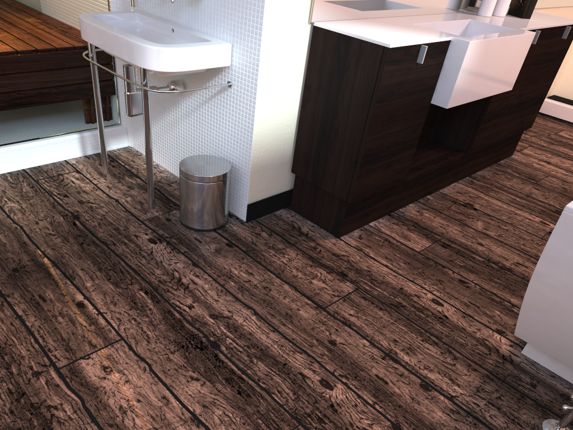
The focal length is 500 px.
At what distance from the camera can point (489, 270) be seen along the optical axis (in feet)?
7.10

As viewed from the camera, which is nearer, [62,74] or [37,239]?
[37,239]

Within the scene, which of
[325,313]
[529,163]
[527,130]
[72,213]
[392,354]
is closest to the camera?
[392,354]

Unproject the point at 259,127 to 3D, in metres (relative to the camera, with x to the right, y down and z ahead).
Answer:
(-0.11, -0.44, 2.02)

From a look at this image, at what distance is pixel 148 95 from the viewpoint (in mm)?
1900

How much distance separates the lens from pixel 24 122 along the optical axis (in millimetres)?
2386

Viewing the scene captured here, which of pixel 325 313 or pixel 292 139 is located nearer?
pixel 325 313

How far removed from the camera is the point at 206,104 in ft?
7.13

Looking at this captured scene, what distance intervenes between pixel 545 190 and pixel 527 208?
0.33m

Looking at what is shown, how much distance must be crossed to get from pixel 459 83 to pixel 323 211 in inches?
30.8

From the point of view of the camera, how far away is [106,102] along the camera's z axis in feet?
8.61

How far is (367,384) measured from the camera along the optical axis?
157 centimetres

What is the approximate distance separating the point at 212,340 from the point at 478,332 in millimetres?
965

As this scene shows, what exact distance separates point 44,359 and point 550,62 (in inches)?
117

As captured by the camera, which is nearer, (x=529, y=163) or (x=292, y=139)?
(x=292, y=139)

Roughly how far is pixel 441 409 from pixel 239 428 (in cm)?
62

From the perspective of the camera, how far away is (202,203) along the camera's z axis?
208 cm

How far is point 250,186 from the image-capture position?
7.13 feet

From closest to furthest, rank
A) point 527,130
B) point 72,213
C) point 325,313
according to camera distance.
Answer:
point 325,313 → point 72,213 → point 527,130

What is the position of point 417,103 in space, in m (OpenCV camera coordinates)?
(0.54, -0.54, 2.05)

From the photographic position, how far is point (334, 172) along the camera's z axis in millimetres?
2101

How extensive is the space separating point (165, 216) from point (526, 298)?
4.91 feet

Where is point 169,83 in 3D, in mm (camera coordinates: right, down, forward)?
(-515, -667, 2189)
